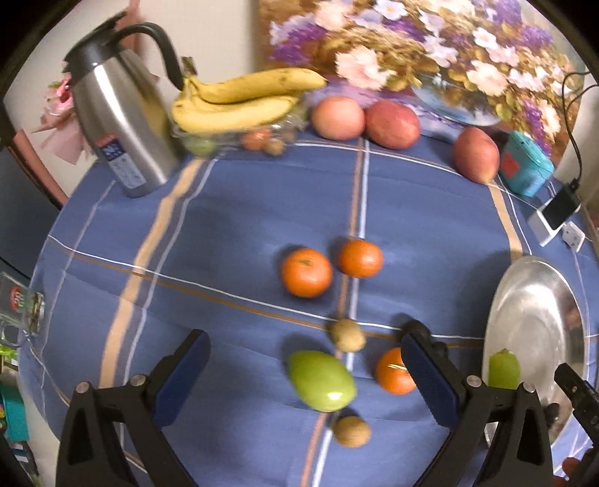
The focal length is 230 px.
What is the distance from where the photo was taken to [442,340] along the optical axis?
0.548 ft

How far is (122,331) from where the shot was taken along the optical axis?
183 mm

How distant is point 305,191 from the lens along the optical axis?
9.61 inches

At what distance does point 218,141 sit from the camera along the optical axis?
10.38 inches

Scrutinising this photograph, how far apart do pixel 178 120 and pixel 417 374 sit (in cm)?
35.7

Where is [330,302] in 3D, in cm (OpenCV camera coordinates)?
(2.3, 3.3, 19.0)

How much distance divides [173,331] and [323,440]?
16.3cm

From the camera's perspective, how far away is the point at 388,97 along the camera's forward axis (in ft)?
0.867

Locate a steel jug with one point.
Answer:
(120, 124)

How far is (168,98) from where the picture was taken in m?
0.231

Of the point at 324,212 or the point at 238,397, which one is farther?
the point at 324,212

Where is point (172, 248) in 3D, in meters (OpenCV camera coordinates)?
(-0.144, -0.017, 0.223)

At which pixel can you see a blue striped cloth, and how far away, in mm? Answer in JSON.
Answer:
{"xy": [243, 210], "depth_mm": 238}

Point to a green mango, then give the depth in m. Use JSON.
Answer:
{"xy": [322, 380], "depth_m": 0.136}

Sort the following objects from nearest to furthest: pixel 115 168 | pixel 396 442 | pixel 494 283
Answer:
pixel 396 442
pixel 494 283
pixel 115 168

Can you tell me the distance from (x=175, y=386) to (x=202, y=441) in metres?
0.134

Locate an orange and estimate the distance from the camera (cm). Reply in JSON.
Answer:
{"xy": [393, 373], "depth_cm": 13.8}

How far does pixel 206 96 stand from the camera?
0.236 meters

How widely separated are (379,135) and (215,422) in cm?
36.7

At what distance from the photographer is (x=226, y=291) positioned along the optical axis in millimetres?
199

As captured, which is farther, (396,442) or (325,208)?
(325,208)
